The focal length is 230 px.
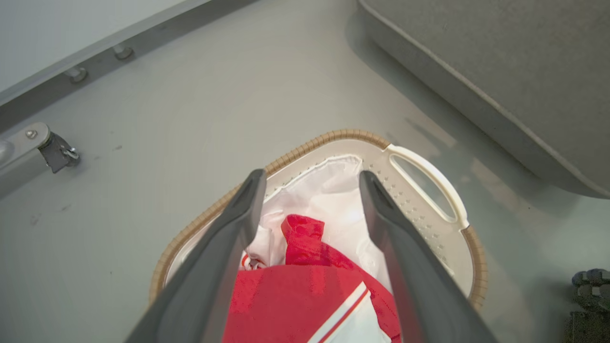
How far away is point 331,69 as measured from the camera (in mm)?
490

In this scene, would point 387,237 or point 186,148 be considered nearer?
point 387,237

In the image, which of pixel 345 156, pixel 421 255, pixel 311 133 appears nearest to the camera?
pixel 421 255

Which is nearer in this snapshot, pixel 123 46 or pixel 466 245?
pixel 466 245

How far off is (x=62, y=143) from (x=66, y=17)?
204mm

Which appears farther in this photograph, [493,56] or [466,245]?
[493,56]

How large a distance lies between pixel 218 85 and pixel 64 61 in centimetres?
26.6

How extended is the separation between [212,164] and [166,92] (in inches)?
7.52

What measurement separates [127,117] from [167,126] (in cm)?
8.6

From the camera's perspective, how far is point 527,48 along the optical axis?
26.3 centimetres

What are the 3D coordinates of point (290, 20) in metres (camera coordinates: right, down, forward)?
(-0.035, -0.340, 0.542)

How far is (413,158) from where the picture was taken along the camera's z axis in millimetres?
242

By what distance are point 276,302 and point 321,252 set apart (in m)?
0.073

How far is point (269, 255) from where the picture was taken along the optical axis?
258 mm

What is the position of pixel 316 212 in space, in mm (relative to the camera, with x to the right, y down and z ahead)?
(16, 71, 333)

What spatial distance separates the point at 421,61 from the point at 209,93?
1.298 ft

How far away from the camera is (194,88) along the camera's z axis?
459 millimetres

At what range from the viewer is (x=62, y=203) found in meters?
0.364

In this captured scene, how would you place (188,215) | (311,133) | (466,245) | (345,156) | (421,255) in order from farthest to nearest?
(311,133) → (188,215) → (345,156) → (466,245) → (421,255)

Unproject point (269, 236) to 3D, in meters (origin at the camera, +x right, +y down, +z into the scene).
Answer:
(-0.040, 0.082, 0.258)

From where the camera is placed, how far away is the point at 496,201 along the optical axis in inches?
15.66

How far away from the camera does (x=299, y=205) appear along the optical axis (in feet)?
1.052

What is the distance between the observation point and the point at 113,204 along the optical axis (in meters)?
0.369
